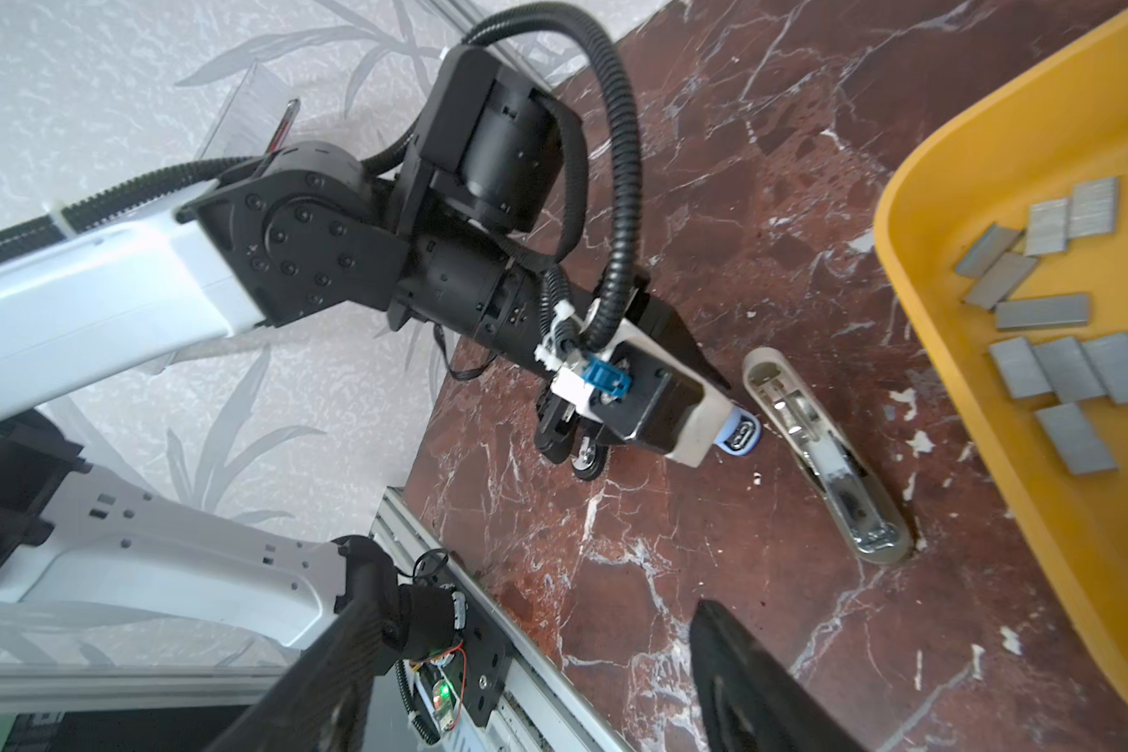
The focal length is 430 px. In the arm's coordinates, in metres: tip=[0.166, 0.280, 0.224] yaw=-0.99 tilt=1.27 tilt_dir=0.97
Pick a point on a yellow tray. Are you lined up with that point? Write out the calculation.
Yellow tray: at (983, 181)
Spot straight below the gripper: (869, 658)
Offset right in the picture ≈ 0.133 m
Offset up in the picture ≈ 0.179 m
Picture right, in the arm's axes = (cos(yaw), sin(yaw)) = (cos(-0.99), sin(-0.99)) = (0.549, -0.836)
Picture up, in the arm's axes = (-sin(yaw), cos(yaw)) = (0.836, 0.549)
Move = offset right × picture right + offset up × picture up = 0.133 × (0.549, -0.836) + 0.179 × (0.836, 0.549) = (0.223, -0.013) m
New position = tip + move = (0.166, 0.280) + (0.223, -0.013) = (0.389, 0.267) m
Distance to move = √(0.223² + (-0.013)²) = 0.223 m
Lined up (within 0.02 m)? 0.223 ≥ 0.02, so no
